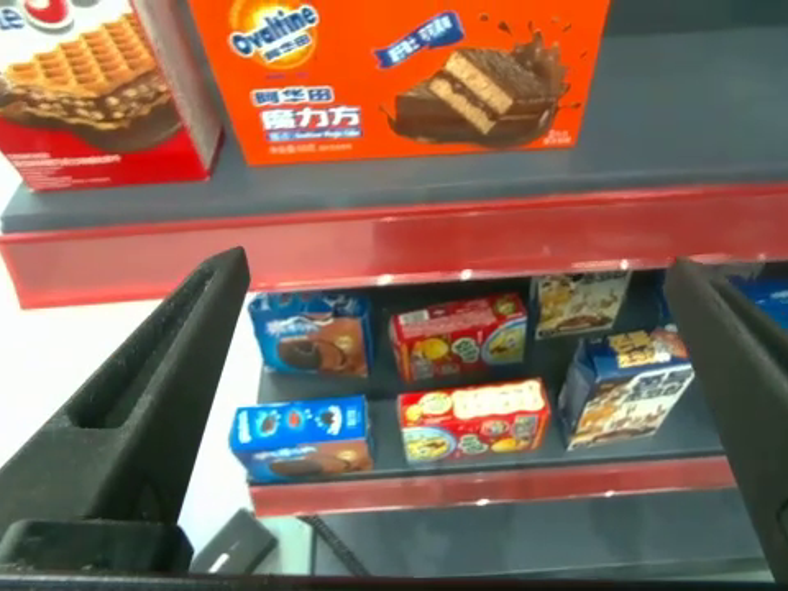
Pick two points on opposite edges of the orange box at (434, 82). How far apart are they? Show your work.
Physical size ≈ 17.0 cm
Opposite edges: (219, 82), (588, 82)
Size in pixels = 588 − 219 = 369 px
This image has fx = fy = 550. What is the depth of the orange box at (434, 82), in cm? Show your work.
Distance = focal length × physical size ÷ size in pixels = 550 × 17.0 ÷ 369 = 25.3 cm
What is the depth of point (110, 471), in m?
0.07
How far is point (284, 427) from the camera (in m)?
0.55
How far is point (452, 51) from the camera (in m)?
0.23
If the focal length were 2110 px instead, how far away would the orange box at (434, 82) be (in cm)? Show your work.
Distance = focal length × physical size ÷ size in pixels = 2110 × 17.0 ÷ 369 = 97.2 cm
